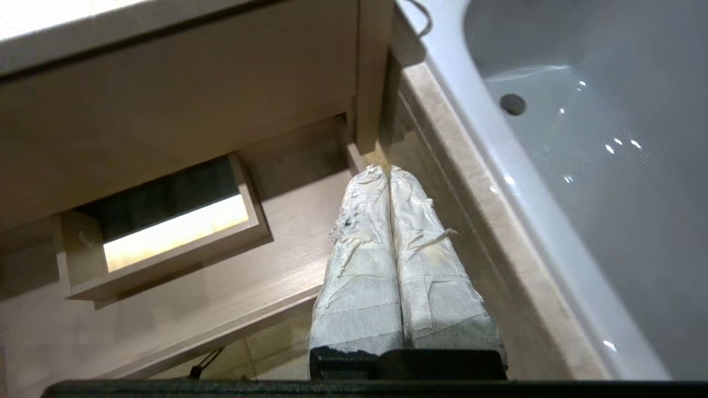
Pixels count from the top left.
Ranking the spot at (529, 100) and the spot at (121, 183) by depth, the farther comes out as the spot at (529, 100).
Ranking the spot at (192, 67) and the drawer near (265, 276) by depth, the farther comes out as the drawer near (265, 276).
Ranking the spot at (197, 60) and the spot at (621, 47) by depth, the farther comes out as the spot at (621, 47).
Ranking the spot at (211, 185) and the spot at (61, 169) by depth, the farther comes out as the spot at (211, 185).
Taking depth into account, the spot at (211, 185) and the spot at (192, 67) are 54.4cm apart.
